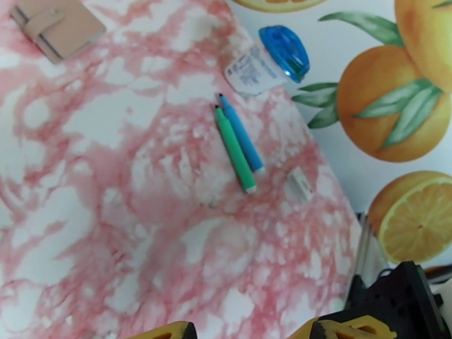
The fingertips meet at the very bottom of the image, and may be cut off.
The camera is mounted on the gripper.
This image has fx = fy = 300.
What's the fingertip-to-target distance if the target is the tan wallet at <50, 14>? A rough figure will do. 320 mm.
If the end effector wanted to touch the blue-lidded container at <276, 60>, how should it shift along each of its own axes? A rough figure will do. Right by 30 mm, up by 69 mm, forward by 352 mm.
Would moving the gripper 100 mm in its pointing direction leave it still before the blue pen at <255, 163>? Yes.
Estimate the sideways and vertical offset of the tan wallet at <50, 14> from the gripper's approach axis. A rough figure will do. Left by 205 mm, up by 150 mm.
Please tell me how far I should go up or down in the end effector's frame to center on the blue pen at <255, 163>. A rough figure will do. Down by 66 mm.
